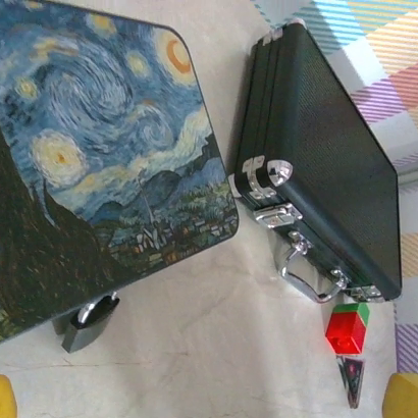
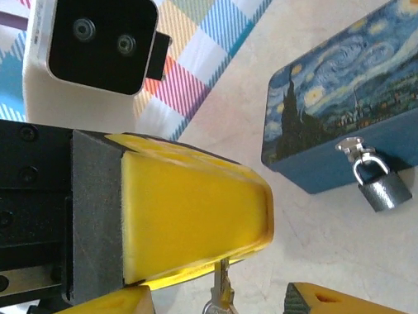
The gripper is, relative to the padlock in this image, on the left.
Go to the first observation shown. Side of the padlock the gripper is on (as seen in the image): right
